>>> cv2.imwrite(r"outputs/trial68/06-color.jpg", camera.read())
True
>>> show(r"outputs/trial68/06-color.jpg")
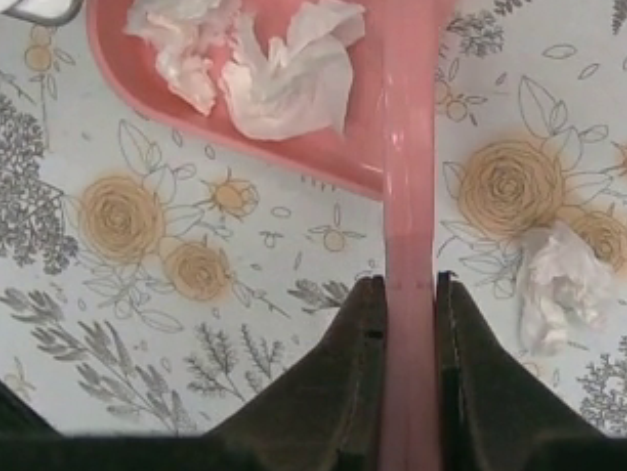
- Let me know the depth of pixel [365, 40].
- 307 mm
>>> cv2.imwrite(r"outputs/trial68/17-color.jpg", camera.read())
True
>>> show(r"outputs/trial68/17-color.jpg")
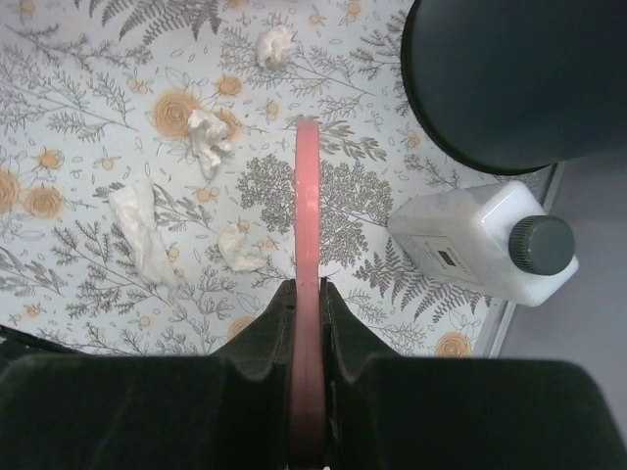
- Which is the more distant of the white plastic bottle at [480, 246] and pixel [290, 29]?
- pixel [290, 29]
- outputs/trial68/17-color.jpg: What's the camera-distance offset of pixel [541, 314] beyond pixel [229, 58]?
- 60 mm
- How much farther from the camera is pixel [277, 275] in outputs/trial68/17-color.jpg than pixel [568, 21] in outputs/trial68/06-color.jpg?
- 84 mm
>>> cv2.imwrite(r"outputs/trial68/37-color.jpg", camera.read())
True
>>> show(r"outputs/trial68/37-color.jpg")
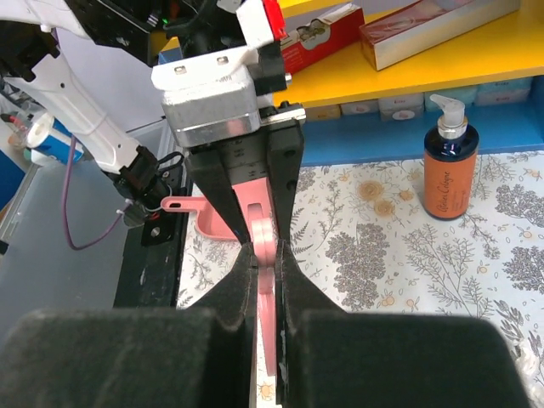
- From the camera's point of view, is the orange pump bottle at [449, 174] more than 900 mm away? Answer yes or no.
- no
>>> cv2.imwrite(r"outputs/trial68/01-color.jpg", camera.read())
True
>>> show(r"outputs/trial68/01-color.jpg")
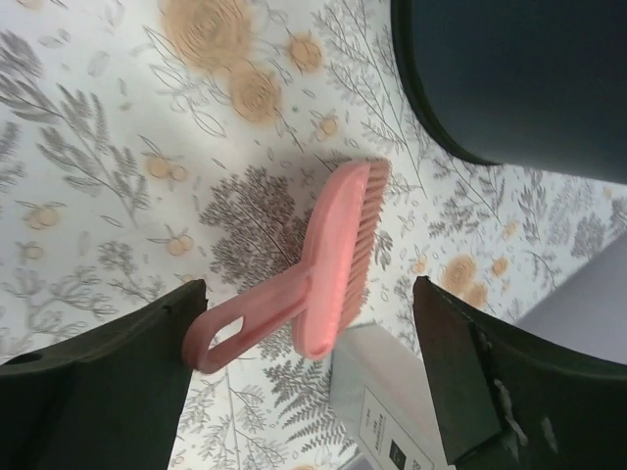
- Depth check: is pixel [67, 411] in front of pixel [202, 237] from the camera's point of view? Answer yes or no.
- yes
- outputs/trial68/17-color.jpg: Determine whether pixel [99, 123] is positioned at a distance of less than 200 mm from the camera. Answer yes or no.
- no
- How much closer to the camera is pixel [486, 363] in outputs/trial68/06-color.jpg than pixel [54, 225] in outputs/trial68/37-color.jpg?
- 690 mm
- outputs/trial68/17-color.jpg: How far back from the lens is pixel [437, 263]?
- 333 mm
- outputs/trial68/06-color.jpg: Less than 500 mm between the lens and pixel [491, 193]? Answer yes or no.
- yes
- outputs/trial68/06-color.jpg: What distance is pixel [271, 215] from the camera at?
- 347 mm
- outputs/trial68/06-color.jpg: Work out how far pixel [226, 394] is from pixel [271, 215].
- 87 mm
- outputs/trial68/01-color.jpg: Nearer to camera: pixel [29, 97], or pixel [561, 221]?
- pixel [29, 97]
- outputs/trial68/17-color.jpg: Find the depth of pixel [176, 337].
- 362 mm
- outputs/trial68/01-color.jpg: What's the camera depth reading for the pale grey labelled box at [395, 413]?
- 239 mm
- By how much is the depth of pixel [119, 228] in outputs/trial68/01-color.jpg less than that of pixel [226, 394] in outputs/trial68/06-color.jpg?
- 166 mm
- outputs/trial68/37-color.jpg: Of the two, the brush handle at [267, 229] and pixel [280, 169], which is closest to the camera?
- the brush handle at [267, 229]
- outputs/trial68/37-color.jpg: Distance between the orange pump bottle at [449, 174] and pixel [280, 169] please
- 253 mm
